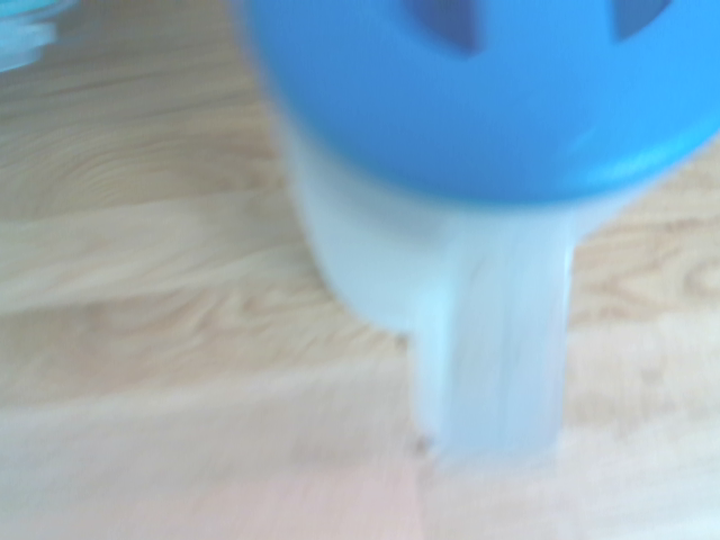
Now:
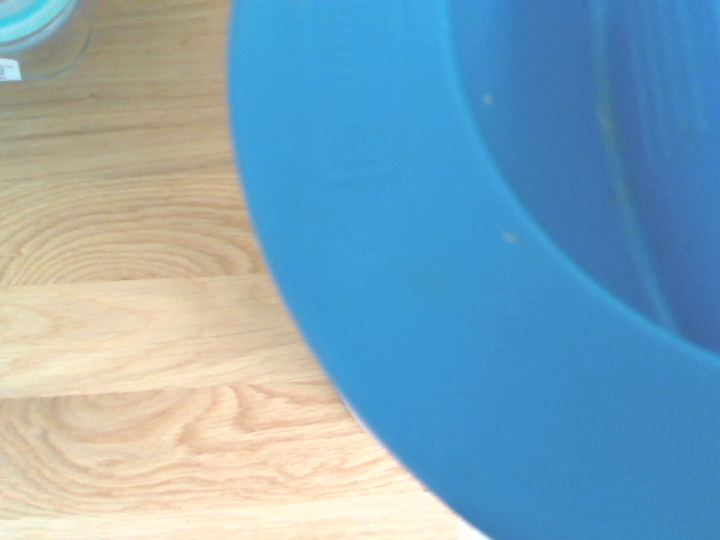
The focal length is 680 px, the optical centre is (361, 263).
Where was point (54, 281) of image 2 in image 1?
[86, 207]
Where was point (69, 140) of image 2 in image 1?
[90, 92]
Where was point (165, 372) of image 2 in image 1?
[183, 275]
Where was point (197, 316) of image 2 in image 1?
[205, 228]
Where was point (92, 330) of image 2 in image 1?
[121, 244]
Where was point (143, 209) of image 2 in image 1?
[155, 144]
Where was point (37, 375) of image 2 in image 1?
[79, 282]
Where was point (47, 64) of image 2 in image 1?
[68, 31]
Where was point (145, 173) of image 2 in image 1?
[154, 115]
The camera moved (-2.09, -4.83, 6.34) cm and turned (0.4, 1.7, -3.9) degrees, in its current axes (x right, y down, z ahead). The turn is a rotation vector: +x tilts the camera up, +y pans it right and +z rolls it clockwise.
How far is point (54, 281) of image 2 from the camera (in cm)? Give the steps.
Same point in image 1: (86, 207)
Lens distortion: small
Without the rotation = (86, 207) rotated by (-0.4, -1.7, 3.9) degrees = (67, 192)
Parallax in y = 192 - 281 = -89 px
Pixels from centre = 192 - 263 = -71 px
Depth = (focal length * move down - pixels from centre * move ahead) / parallax = (680 * (-4.83) - (-71) * 6.34) / (-89) = (-3284.4 - (-450.14)) / (-89) = -2834.26 / (-89) = 31.8 cm
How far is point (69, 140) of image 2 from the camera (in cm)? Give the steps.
Same point in image 1: (90, 92)
Lens distortion: small
Without the rotation = (90, 92) rotated by (-0.4, -1.7, 3.9) degrees = (79, 76)
Parallax in y = 76 - 140 = -64 px
Pixels from centre = 76 - 263 = -187 px
Depth = (focal length * move down - pixels from centre * move ahead) / parallax = (680 * (-4.83) - (-187) * 6.34) / (-64) = (-3284.4 - (-1185.58)) / (-64) = -2098.82 / (-64) = 32.8 cm
